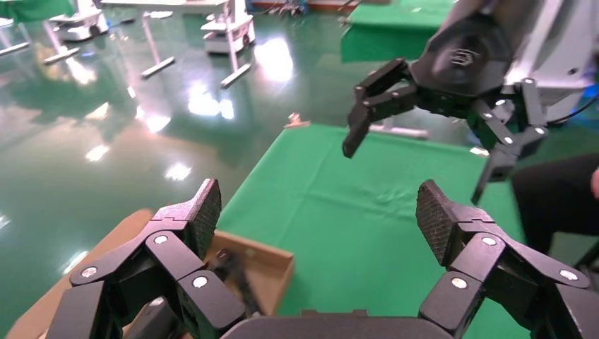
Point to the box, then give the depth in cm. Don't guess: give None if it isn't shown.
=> 272,265, 54 centimeters
